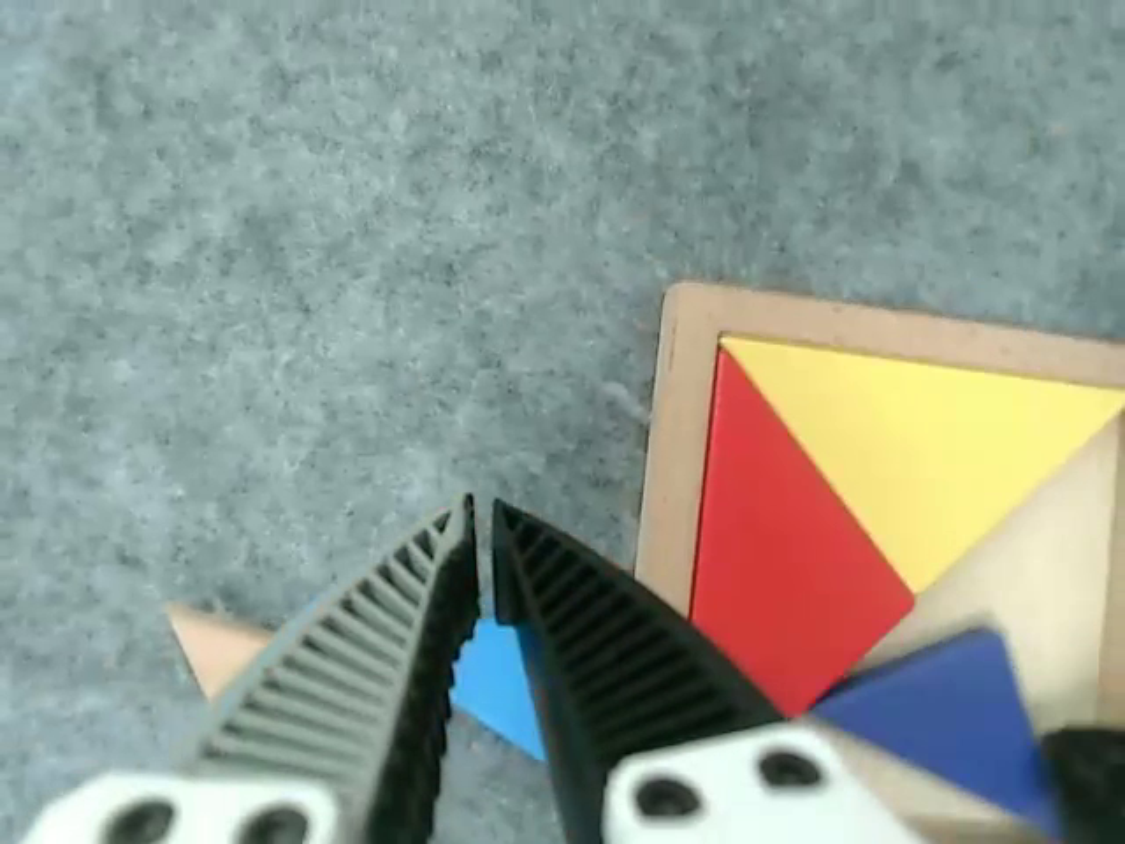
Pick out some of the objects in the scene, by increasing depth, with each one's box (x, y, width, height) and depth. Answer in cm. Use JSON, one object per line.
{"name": "light blue block", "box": [452, 619, 93, 142], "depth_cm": 15.6}
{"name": "red triangle block", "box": [691, 350, 223, 366], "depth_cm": 16.5}
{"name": "yellow triangle block", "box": [721, 338, 404, 255], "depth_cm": 17.0}
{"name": "dark blue block", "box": [814, 629, 248, 210], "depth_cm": 17.2}
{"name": "wooden puzzle tray", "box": [636, 281, 489, 559], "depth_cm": 18.2}

